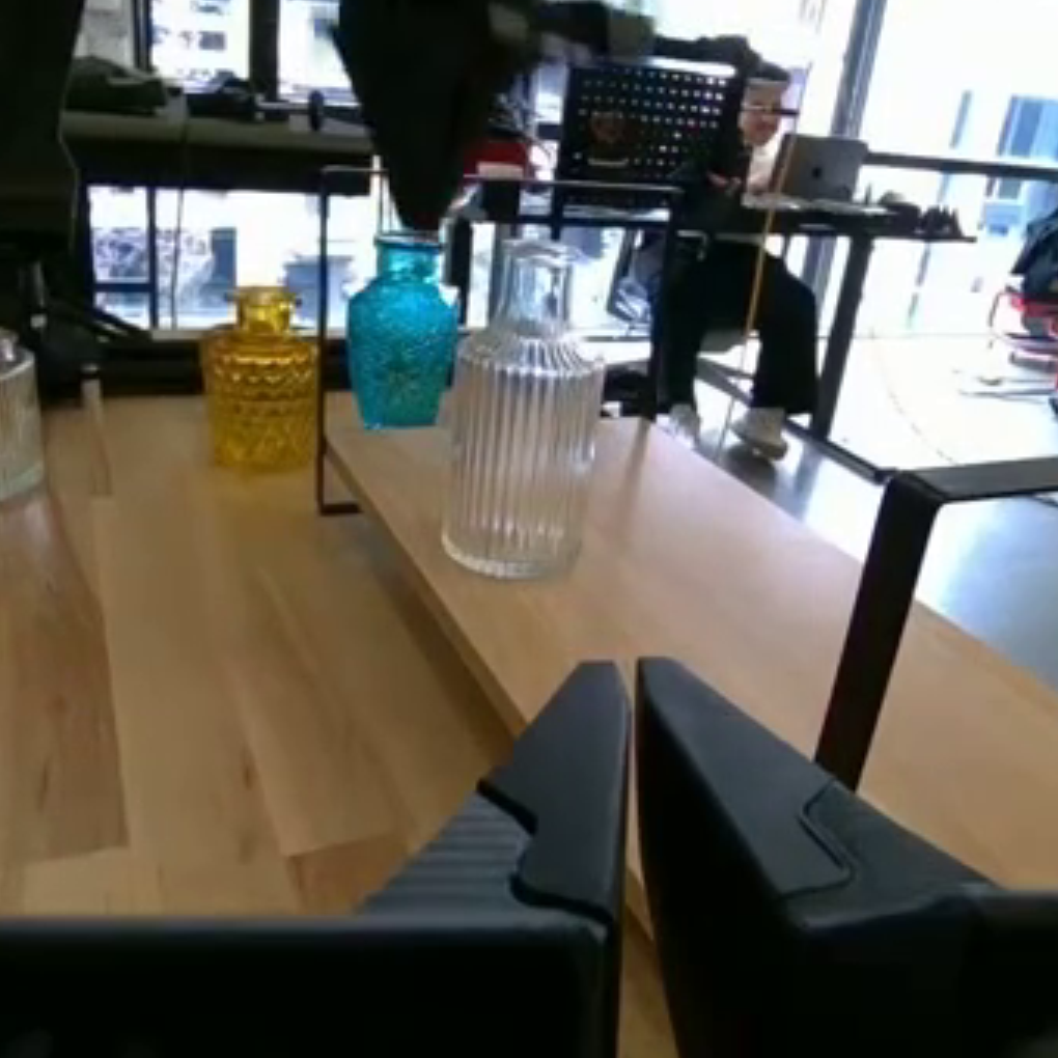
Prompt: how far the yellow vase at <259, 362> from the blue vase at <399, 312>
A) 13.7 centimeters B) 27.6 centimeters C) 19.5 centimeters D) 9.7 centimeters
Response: D

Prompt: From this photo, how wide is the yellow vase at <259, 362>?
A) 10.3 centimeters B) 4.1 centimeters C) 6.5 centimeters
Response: C

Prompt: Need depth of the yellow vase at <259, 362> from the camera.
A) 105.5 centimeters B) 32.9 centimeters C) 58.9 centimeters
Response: C

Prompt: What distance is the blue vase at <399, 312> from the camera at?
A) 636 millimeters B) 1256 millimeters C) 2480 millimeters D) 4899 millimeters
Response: A

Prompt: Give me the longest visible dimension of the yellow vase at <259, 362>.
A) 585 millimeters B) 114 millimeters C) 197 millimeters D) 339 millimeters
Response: B

